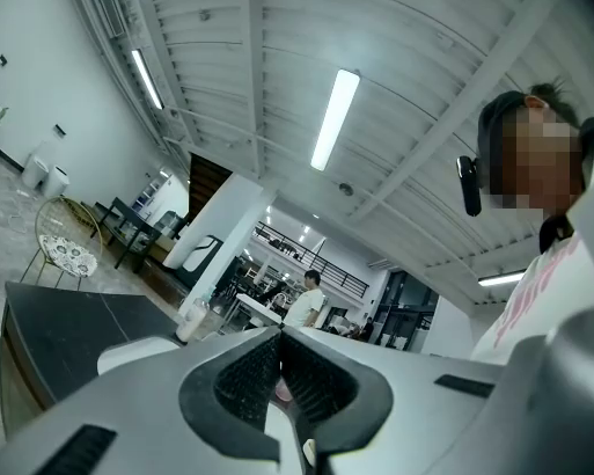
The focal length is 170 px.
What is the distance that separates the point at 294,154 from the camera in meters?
2.368

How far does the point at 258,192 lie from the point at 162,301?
2.730 meters

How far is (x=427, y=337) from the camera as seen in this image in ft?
12.329

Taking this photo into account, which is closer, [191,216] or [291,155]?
[291,155]

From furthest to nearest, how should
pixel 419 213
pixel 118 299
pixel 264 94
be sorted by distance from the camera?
pixel 419 213 → pixel 264 94 → pixel 118 299

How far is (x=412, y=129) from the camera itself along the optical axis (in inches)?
53.97

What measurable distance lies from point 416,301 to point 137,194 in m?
8.883

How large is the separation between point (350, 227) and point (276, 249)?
3.183 metres

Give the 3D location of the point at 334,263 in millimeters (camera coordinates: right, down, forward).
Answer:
(1305, 912, 6082)

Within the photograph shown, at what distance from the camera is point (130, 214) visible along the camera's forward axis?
2010mm

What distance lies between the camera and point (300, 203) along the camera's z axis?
10.048 ft

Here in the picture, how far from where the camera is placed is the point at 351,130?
1727 mm

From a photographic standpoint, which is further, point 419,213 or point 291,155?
point 291,155

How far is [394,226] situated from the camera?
271.9 cm

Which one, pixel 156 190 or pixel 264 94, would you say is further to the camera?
pixel 156 190

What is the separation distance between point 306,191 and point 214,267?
6.553 feet

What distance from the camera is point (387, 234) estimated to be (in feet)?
9.673

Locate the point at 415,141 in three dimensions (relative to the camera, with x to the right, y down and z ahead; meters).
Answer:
(1.184, -0.936, 1.461)

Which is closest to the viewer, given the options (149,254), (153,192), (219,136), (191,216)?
(149,254)

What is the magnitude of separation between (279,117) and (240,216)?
2122 millimetres

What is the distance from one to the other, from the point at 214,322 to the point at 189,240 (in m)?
1.558

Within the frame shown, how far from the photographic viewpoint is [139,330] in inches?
12.36

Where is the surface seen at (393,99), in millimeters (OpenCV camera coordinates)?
(878, -1217, 1233)
